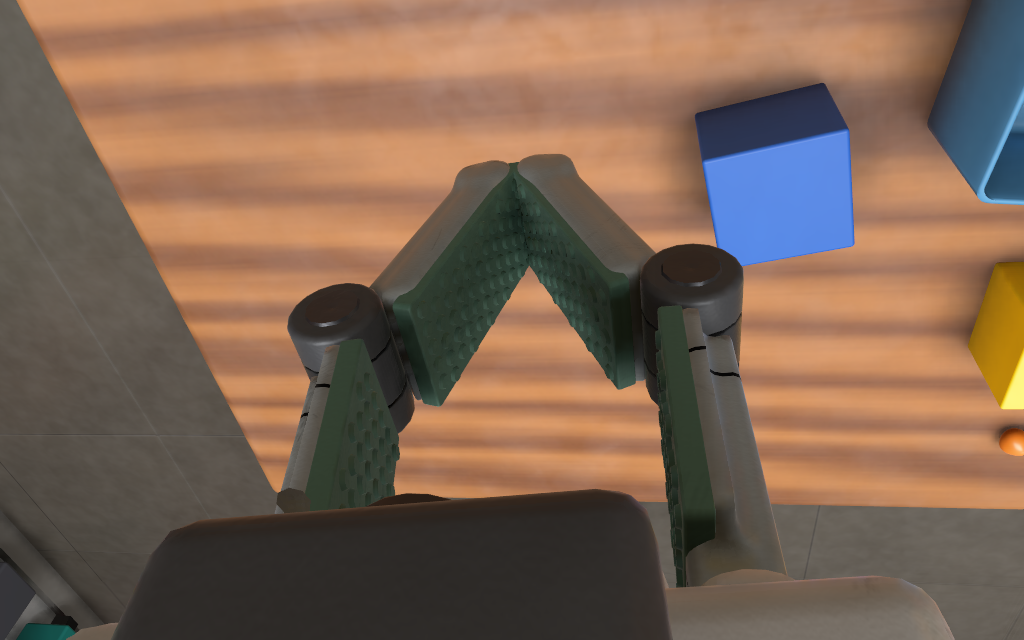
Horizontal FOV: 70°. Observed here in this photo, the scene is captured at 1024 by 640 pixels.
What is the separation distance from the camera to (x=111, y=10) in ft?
1.385

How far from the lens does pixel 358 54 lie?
42.1 centimetres

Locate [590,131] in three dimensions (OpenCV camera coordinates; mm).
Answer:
(46, -111, 433)

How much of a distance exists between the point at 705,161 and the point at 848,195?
0.247 ft

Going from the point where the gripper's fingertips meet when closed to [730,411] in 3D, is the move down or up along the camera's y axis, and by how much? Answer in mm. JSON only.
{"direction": "down", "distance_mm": 32}

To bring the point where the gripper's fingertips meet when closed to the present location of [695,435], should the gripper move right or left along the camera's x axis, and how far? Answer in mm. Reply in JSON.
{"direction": "right", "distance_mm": 20}

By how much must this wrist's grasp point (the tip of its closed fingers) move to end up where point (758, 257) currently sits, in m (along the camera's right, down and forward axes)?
(0.133, -0.014, 0.247)

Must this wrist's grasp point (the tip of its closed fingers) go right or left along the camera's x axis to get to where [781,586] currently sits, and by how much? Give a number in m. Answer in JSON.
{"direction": "right", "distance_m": 0.020}

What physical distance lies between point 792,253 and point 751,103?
0.086 meters

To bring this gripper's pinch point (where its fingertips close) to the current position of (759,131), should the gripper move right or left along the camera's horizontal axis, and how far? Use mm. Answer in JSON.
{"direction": "right", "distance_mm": 125}

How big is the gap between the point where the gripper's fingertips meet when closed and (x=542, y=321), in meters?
0.374

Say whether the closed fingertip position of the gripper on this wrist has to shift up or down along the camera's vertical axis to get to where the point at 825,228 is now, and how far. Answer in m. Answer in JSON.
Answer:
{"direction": "up", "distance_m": 0.028}

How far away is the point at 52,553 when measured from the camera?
8.479ft

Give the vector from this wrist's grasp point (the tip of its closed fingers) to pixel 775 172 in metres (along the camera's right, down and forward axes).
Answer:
(0.131, -0.055, 0.214)

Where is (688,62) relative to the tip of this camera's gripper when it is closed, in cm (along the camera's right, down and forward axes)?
(9.4, -12.1, 24.4)

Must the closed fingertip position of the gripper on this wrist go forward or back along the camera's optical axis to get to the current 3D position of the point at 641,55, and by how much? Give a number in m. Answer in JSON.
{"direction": "forward", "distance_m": 0.244}

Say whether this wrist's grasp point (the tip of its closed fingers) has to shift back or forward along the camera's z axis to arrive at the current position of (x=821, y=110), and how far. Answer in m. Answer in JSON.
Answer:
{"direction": "forward", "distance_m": 0.217}

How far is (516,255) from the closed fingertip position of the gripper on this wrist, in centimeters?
0.6

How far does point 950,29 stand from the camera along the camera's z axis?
374 mm

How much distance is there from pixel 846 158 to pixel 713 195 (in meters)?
0.065
